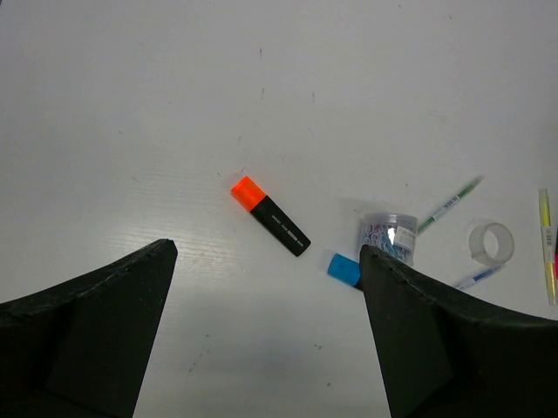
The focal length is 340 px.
Operator: whats the distance to the orange-capped highlighter seen at [256, 202] from the gripper fingers
Robot: My estimate: 8.7 inches.
